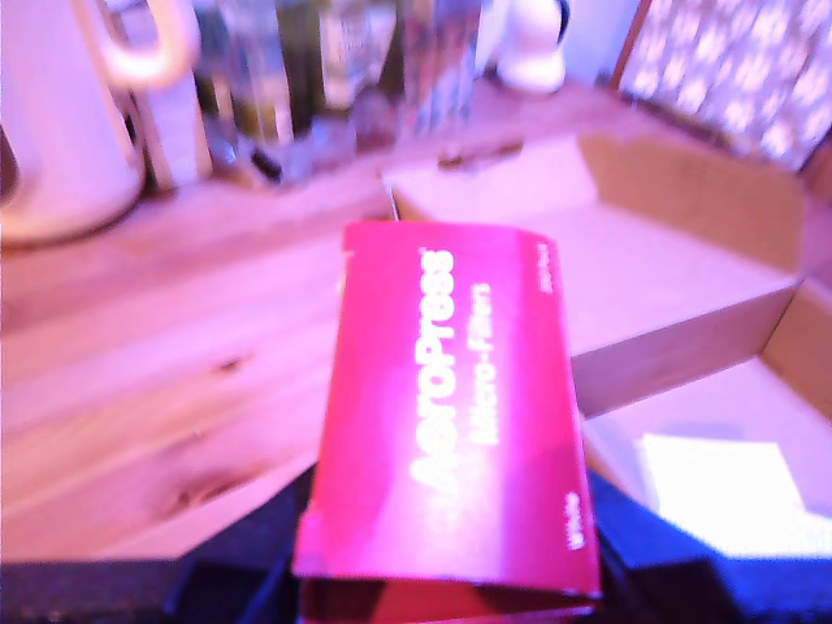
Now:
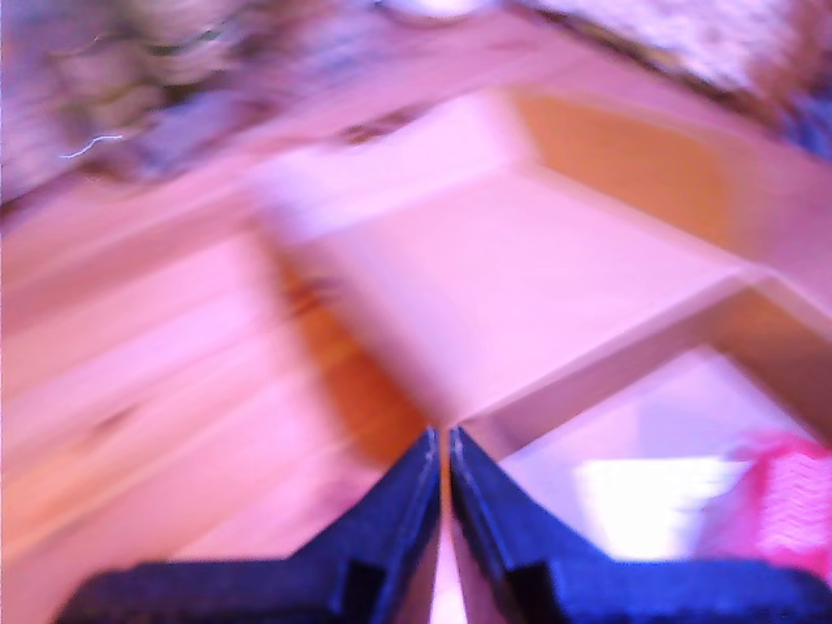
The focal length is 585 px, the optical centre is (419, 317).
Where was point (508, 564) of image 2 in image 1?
on the gripper
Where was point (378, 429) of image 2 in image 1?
hidden
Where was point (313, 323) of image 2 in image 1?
hidden
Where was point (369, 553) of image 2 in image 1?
on the gripper
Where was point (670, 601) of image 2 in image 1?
on the gripper
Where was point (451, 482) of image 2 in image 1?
on the gripper
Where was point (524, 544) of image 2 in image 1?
on the gripper
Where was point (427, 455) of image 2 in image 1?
on the gripper
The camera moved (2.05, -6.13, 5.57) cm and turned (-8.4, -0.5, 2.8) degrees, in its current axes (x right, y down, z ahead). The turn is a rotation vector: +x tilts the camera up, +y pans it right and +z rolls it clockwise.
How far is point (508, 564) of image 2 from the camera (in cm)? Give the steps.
Match in image 1: it moves with the camera, so can't triangulate
Depth by eye ≈ 7.3 cm
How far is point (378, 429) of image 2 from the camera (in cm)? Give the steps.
Match in image 1: hidden, so can't triangulate
Depth by eye ≈ 31.8 cm
